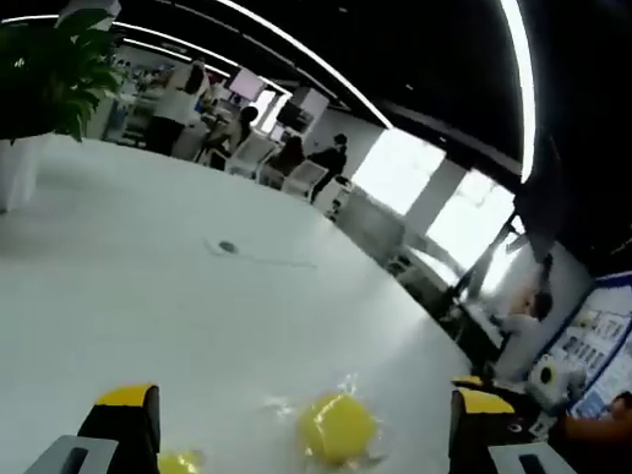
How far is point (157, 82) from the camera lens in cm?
189.8

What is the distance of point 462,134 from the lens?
12.120ft

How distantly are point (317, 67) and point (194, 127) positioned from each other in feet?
10.63

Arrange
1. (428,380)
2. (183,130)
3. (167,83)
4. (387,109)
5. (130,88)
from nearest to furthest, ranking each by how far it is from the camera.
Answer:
(428,380), (167,83), (183,130), (130,88), (387,109)

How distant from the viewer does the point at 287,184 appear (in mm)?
3172

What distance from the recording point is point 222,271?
413mm

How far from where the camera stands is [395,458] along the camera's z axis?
0.772 ft

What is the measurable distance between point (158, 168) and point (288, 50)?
4.88m

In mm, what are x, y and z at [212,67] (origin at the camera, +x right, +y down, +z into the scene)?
(-2614, -4575, 5398)

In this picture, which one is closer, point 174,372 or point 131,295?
point 174,372

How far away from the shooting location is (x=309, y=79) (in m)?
5.17

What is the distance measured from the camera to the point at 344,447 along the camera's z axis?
189mm

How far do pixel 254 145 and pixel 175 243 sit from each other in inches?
87.96

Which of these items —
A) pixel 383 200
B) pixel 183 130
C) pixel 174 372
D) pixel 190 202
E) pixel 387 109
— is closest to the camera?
pixel 174 372

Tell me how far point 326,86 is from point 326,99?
0.56 metres

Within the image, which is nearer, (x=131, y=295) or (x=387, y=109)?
(x=131, y=295)

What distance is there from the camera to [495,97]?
2.25m

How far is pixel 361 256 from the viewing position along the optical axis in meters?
1.00

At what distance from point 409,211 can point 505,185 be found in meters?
2.01

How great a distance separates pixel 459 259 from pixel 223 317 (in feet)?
15.29

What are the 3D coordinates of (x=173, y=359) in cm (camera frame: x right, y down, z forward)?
(-14.9, 12.3, 21.8)

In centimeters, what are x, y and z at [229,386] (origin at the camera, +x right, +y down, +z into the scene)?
(-9.1, 15.6, 23.0)

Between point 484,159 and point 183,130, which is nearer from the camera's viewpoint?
point 183,130
